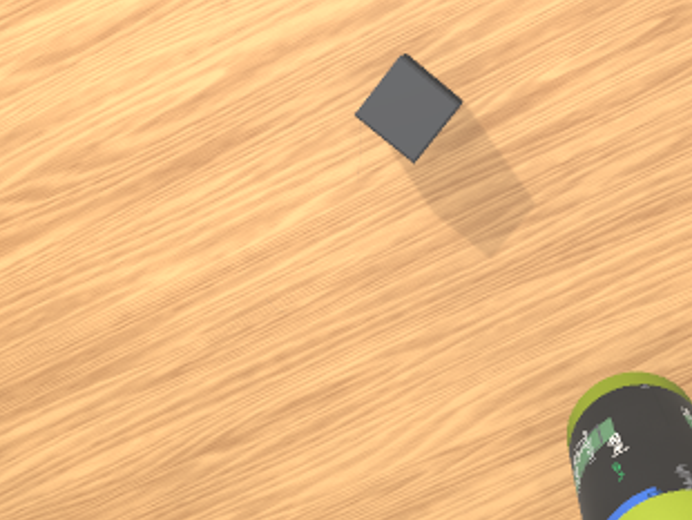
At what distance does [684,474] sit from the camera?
0.274 metres

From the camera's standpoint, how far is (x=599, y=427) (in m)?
0.334

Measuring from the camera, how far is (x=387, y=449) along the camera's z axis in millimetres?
394

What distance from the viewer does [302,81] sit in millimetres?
359

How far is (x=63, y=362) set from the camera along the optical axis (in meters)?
0.408

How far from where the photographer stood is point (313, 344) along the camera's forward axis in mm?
387

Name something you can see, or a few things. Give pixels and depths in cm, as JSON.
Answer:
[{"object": "block", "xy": [409, 108], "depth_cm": 32.6}]

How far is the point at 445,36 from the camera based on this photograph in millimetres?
345

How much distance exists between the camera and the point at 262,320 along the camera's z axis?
0.388 m
